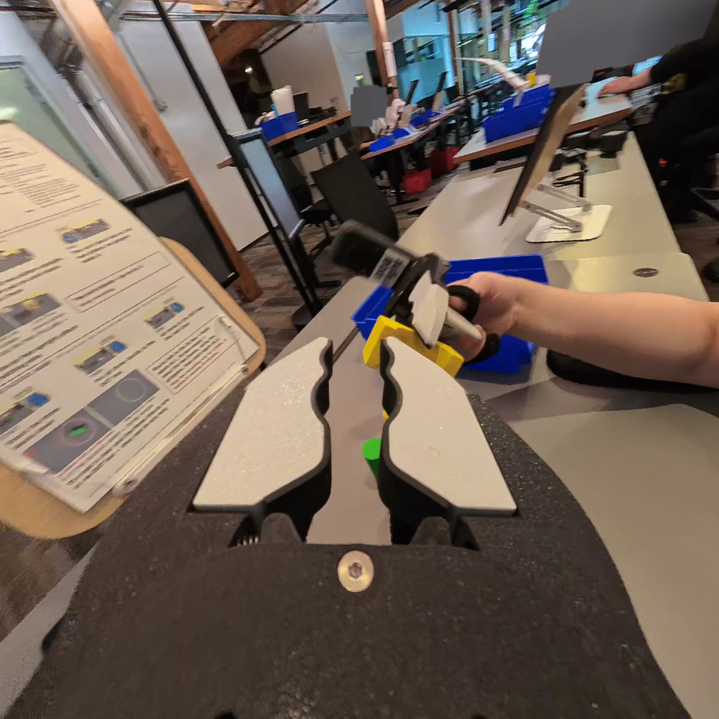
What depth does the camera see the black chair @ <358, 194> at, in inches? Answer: 57.6 in
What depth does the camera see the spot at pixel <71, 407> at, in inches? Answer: 13.0 in
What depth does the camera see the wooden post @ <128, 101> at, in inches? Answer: 86.0 in
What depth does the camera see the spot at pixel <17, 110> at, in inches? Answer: 107.2 in
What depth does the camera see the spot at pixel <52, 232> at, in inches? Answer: 14.0 in
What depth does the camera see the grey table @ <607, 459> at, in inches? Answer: 13.4 in
